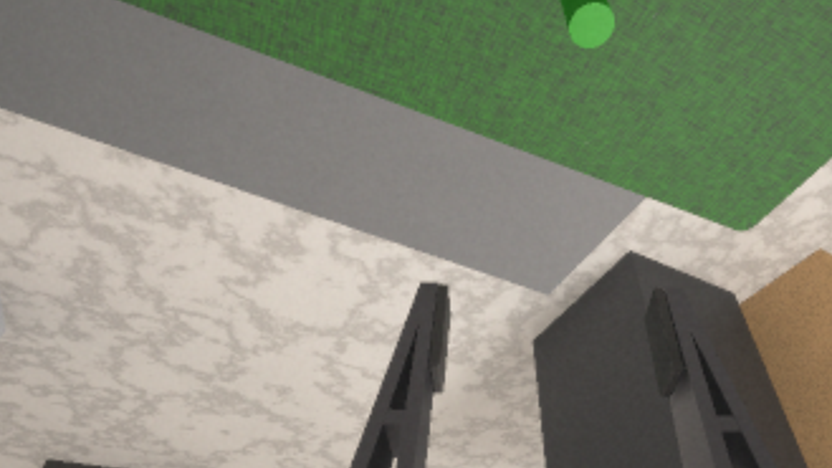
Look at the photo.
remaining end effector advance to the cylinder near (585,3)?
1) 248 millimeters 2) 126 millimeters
1
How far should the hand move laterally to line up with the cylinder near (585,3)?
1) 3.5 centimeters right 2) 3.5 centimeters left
1
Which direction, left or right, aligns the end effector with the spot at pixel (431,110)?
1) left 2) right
1
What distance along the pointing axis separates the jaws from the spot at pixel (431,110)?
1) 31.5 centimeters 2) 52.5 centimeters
1
